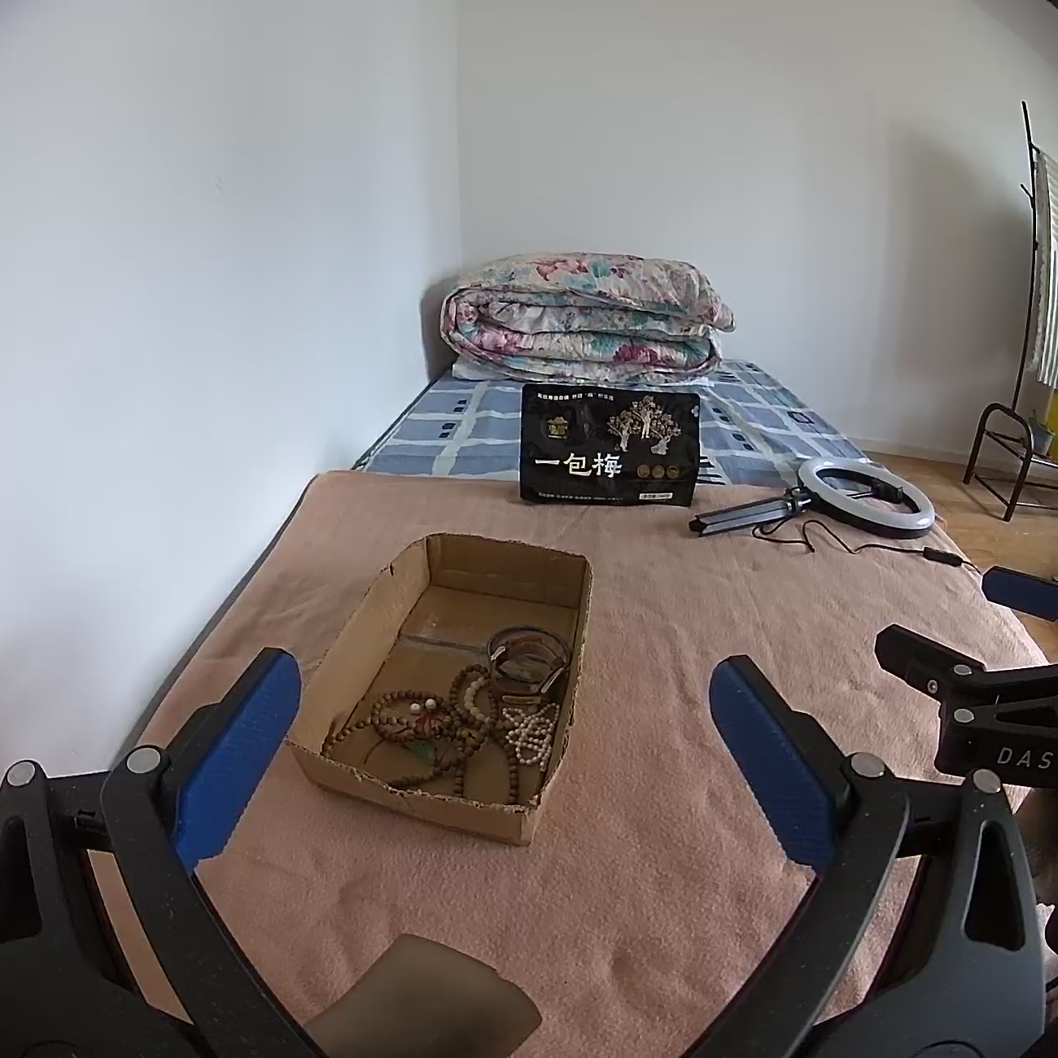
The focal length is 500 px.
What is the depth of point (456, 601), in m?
0.481
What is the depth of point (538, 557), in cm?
46.4
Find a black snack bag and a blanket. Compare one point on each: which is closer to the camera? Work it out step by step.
Black snack bag: pixel (590, 442), depth: about 62.8 cm
Blanket: pixel (577, 317), depth: about 117.2 cm
Comparison: 62.8 < 117.2
Closer to the camera: black snack bag
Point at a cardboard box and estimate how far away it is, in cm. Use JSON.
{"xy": [423, 622], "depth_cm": 45.3}
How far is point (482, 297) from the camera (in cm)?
114.1
